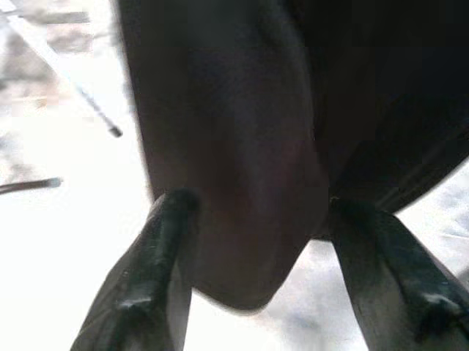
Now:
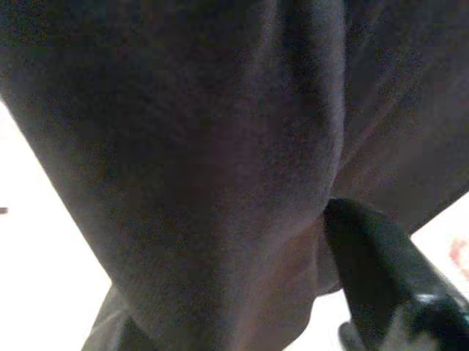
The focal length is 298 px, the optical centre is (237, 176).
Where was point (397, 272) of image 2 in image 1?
on the gripper
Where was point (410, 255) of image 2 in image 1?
on the gripper
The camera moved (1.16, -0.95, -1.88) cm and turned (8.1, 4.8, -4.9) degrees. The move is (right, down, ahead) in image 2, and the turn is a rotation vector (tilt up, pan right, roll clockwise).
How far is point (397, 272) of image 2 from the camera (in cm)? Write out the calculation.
Match in image 1: it moves with the camera, so can't triangulate
Depth by eye ~ 6.0 cm
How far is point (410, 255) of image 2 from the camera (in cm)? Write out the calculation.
Match in image 1: it moves with the camera, so can't triangulate
Depth by eye ~ 6.1 cm
